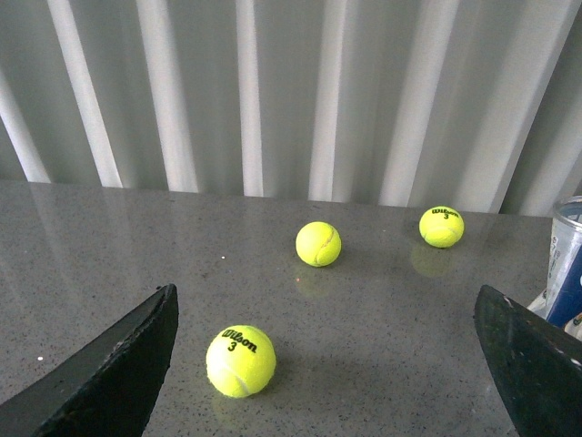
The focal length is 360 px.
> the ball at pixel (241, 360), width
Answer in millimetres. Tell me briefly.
It measures about 66 millimetres.
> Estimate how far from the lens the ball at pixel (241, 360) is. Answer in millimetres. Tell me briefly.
Around 331 millimetres.
